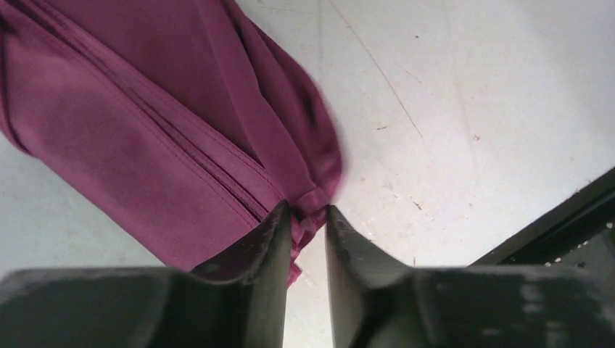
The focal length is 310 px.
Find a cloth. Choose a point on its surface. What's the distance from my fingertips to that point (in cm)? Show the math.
Where the fingertips would meet: pixel (305, 212), depth ≈ 14.9 cm
Cloth: pixel (163, 105), depth ≈ 19.7 cm
Forward = object depth − fingertip depth = 19.7 − 14.9 = 4.8 cm
Right of the fingertips ≈ -9.1 cm
Down from the fingertips ≈ -6.2 cm
Distance = √(forward² + right² + down²) = √(4.8² + (-9.1)² + (-6.2)²) = 12.0 cm
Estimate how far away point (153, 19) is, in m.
0.191
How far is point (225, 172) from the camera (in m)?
0.204
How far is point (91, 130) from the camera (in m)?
0.198
